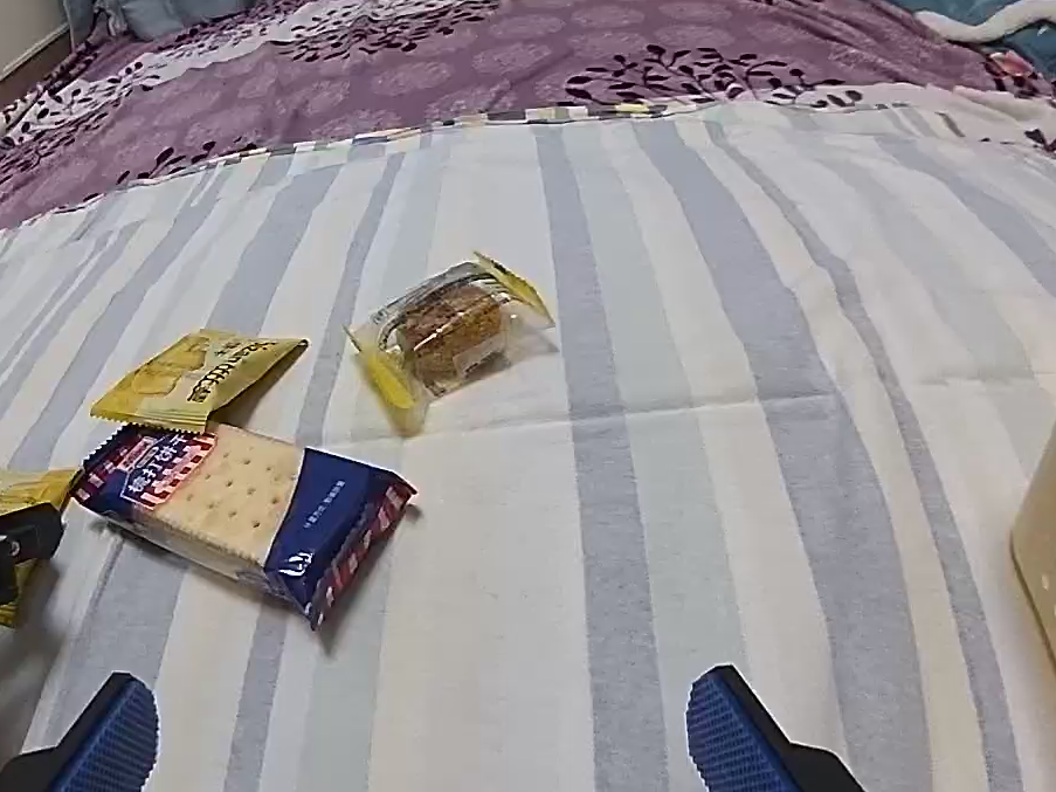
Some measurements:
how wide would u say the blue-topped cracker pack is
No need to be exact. Roughly 0.05 m.
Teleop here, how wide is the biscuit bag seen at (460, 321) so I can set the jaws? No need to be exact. Roughly 0.04 m.
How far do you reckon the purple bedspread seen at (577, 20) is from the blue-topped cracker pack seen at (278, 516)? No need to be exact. Roughly 0.86 m.
